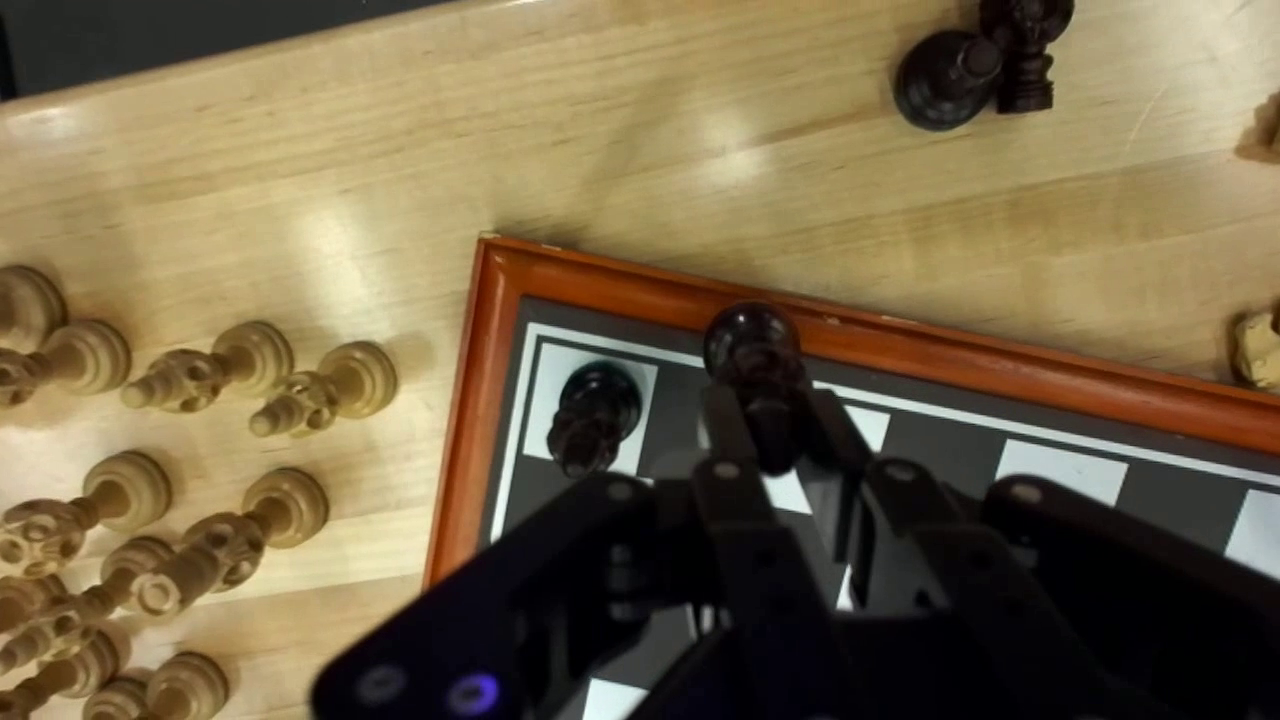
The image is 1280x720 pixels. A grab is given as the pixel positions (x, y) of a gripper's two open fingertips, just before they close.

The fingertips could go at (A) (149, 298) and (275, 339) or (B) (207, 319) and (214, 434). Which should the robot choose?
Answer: B

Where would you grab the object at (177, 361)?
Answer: [[160, 299], [246, 450]]

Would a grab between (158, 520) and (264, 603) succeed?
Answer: Yes

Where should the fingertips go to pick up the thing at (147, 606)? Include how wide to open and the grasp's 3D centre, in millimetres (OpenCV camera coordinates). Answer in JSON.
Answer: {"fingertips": [[210, 479], [237, 617]], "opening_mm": 48, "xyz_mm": [-137, 62, 241]}

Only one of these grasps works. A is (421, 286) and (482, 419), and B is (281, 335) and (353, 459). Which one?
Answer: B

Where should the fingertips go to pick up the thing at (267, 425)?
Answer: [[314, 481], [318, 311]]

